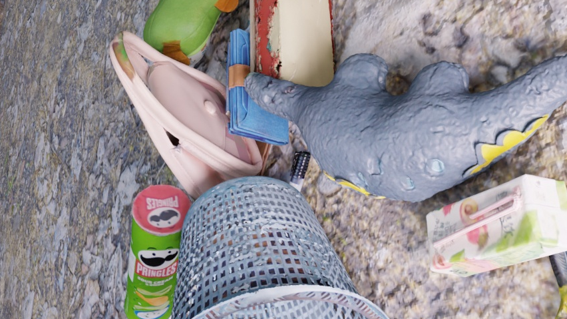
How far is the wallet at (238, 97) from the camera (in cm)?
77.4
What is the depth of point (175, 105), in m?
0.71
